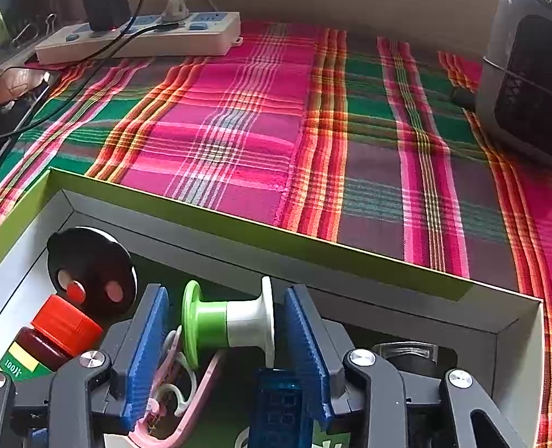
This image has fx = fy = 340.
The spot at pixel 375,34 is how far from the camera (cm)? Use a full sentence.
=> From where the picture was taken, the spot at pixel 375,34 is about 36.0 centimetres away.
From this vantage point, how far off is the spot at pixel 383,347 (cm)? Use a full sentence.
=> Seen from the camera, the spot at pixel 383,347 lies at a depth of 11.7 centimetres.
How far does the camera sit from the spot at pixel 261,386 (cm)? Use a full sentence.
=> Relative to the camera, the spot at pixel 261,386 sits at a depth of 11.0 centimetres.
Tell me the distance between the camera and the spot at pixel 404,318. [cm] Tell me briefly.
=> The depth of the spot at pixel 404,318 is 13.6 centimetres.
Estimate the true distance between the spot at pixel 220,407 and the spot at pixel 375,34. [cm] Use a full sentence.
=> Measured point to point, the spot at pixel 220,407 and the spot at pixel 375,34 are 41.4 centimetres apart.
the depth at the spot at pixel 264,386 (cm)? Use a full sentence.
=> Relative to the camera, the spot at pixel 264,386 sits at a depth of 11.0 centimetres.
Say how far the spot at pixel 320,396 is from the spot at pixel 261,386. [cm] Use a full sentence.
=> The estimated distance from the spot at pixel 261,386 to the spot at pixel 320,396 is 4.2 centimetres.
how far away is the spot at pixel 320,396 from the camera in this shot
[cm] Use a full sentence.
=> From where the picture was taken, the spot at pixel 320,396 is about 7.4 centimetres away.
